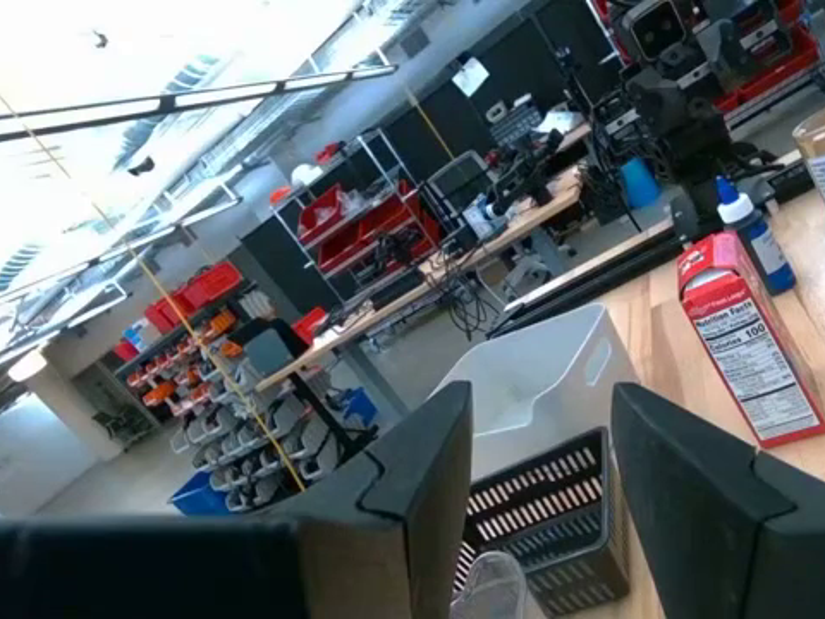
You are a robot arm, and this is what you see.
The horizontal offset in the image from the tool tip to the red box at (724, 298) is 4.7 in to the right.
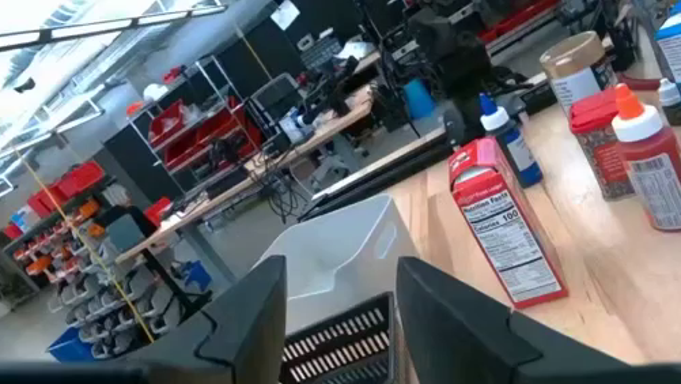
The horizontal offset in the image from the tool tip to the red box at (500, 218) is 5.3 in to the right.
